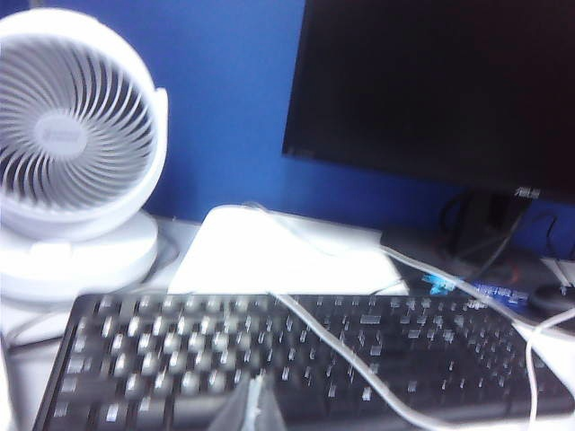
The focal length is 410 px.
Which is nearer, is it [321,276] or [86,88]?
[86,88]

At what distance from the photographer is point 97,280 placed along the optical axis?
45.7 centimetres

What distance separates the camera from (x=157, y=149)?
1.505 feet

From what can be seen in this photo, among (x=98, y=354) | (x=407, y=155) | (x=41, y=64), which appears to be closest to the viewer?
(x=98, y=354)

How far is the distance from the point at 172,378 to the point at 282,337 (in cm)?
9.8

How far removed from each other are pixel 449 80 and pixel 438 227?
0.929 ft

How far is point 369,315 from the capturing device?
0.41 m

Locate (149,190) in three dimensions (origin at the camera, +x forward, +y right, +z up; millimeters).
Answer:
(479, -171, 30)

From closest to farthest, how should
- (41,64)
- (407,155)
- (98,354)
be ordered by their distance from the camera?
(98,354), (41,64), (407,155)

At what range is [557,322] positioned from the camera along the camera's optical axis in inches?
19.24

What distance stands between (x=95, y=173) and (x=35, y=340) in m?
0.19

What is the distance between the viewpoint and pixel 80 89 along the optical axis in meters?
0.43

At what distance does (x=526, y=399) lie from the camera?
355 mm

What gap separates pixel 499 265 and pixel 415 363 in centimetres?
29.6

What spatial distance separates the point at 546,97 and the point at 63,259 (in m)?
0.57

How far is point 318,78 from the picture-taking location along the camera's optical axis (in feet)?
1.48

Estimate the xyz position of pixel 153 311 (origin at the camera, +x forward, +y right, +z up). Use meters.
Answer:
(0.361, -0.125, -0.084)

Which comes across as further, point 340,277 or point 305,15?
point 340,277

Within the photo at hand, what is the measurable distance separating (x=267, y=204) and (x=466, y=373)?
1.271 ft

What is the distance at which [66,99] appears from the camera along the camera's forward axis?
1.404 feet

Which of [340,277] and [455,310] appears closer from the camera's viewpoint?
[455,310]

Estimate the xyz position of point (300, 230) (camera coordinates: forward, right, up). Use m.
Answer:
(0.612, 0.008, -0.021)

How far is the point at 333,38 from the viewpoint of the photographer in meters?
0.43
